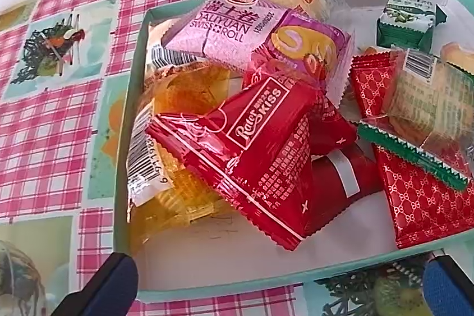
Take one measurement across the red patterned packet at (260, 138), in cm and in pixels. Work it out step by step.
Real size ≈ 5.5 cm
Edge pixels: (217, 191), (306, 84)
Size in pixels = √((306 - 217)² + (191 - 84)²) = 139 px
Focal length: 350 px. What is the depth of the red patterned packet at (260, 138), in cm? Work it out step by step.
Depth = focal length × real size / size in pixels = 350 × 5.5 / 139 = 13.8 cm
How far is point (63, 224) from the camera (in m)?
0.191
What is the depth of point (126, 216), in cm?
17.0
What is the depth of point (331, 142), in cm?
16.7
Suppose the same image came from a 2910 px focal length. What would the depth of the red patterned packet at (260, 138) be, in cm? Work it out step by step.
Depth = focal length × real size / size in pixels = 2910 × 5.5 / 139 = 115.1 cm
